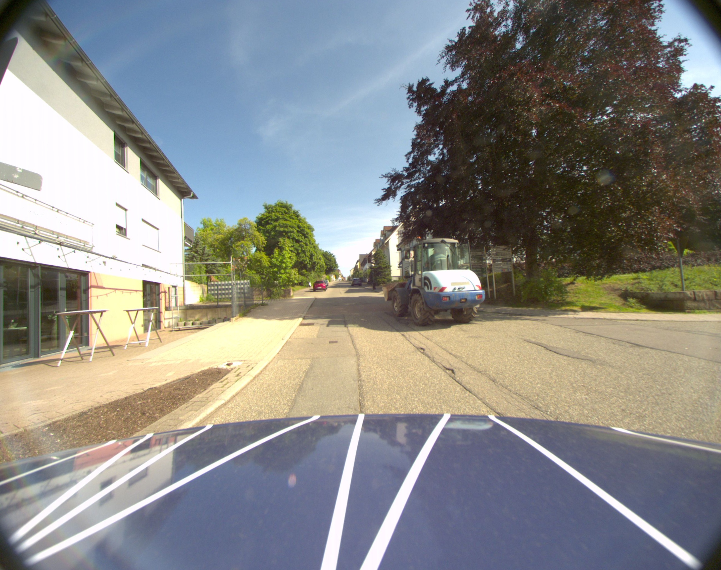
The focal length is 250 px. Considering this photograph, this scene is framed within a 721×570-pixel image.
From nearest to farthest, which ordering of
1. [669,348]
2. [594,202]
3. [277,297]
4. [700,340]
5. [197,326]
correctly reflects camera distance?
[669,348] → [700,340] → [594,202] → [197,326] → [277,297]

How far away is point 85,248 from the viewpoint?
8205 mm

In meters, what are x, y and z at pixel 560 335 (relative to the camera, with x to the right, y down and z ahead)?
(5.26, 1.25, 6.69)

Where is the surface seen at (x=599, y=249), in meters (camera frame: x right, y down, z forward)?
(9.24, -1.49, 9.86)

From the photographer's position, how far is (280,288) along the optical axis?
22.3 meters

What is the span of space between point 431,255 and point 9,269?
34.5 feet

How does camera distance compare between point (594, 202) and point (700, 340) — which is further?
point (594, 202)

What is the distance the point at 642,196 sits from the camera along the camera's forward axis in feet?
25.9

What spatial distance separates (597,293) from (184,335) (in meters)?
18.8

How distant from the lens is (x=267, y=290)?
2218 cm

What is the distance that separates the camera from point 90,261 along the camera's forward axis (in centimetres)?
842

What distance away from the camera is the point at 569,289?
41.3ft

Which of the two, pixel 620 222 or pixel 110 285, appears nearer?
pixel 620 222

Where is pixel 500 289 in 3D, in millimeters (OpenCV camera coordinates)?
(8060, 92, 14712)

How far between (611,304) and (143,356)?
16.6 metres

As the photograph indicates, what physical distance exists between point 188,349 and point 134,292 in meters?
7.30

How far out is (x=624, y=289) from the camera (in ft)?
38.2

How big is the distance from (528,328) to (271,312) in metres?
11.1

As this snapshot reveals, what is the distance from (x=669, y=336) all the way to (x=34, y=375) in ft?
48.6

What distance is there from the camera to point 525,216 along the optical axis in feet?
31.1

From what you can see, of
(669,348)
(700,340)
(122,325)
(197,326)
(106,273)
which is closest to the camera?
(669,348)

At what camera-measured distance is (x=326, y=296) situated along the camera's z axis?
24122 millimetres

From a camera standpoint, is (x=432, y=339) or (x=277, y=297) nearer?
(x=432, y=339)
